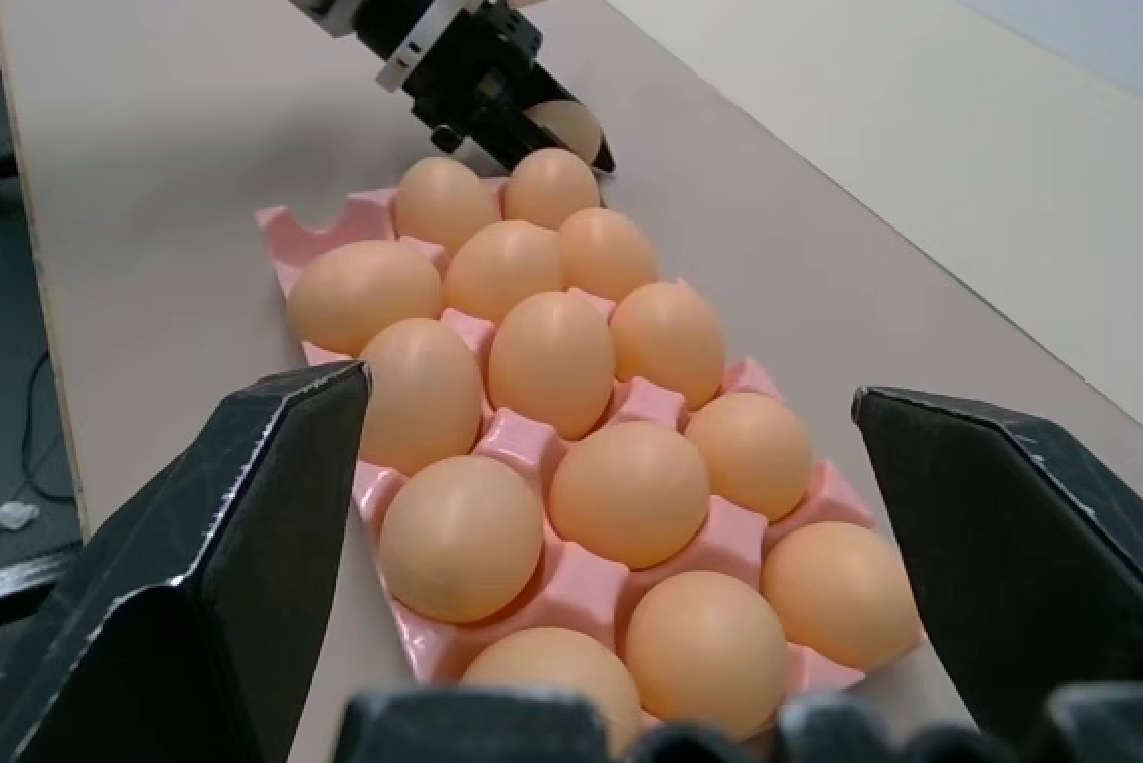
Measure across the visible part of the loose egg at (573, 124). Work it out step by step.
Physical span ≈ 3.4 cm
Edges: (546, 103), (601, 147)
Span in the image = √((601 - 546)² + (147 - 103)²) = 70 px
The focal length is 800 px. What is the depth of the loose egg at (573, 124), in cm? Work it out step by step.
Depth = focal length × physical span / span in the image = 800 × 3.4 / 70 = 38.9 cm
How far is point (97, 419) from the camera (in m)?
0.252
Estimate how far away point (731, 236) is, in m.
0.395
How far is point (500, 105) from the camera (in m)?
0.351
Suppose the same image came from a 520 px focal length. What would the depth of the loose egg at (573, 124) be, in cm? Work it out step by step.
Depth = focal length × physical span / span in the image = 520 × 3.4 / 70 = 25.3 cm
